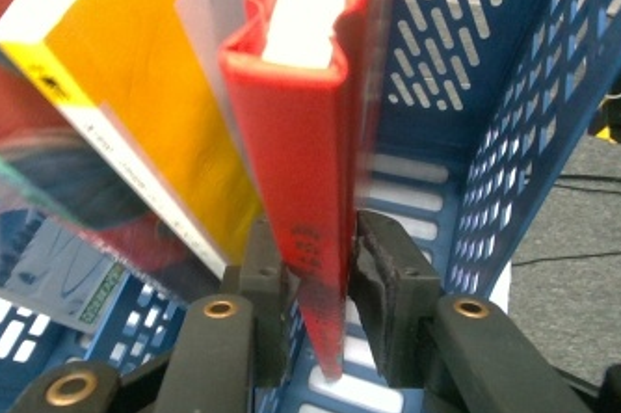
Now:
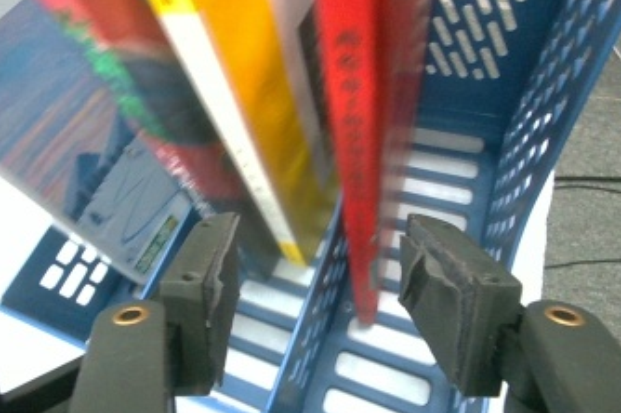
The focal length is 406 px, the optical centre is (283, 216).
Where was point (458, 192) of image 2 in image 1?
[422, 226]
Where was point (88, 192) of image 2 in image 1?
[15, 252]
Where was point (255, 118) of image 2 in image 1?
[190, 192]
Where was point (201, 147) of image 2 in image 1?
[131, 223]
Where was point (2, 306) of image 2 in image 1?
out of view
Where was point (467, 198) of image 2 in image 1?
[432, 233]
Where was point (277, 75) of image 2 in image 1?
[216, 139]
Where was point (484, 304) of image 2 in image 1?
on the gripper
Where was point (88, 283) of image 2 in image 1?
[26, 338]
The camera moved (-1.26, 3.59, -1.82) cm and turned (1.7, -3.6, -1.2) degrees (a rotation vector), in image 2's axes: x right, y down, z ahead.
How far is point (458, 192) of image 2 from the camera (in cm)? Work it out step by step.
In image 1: (422, 226)
Lens distortion: small
Without the rotation = (422, 226) rotated by (-1.7, 3.6, 1.2) degrees = (451, 242)
Parallax in y = 242 − 192 = 50 px
Pixels from centre = 242 − 216 = 26 px
Depth = (focal length × move down − pixels from centre × move ahead) / parallax = (406 × 3.59 − 26 × (-1.82)) / 50 = (1457.54 − (-47.32)) / 50 = 1504.86 / 50 = 30.1 cm
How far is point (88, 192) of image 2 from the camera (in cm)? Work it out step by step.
In image 1: (15, 252)
Lens distortion: small
Without the rotation = (15, 252) rotated by (-1.7, 3.6, 1.2) degrees = (49, 257)
Parallax in y = 257 − 192 = 65 px
Pixels from centre = 257 − 216 = 41 px
Depth = (focal length × move down − pixels from centre × move ahead) / parallax = (406 × 3.59 − 41 × (-1.82)) / 65 = (1457.54 − (-74.62)) / 65 = 1532.16 / 65 = 23.6 cm
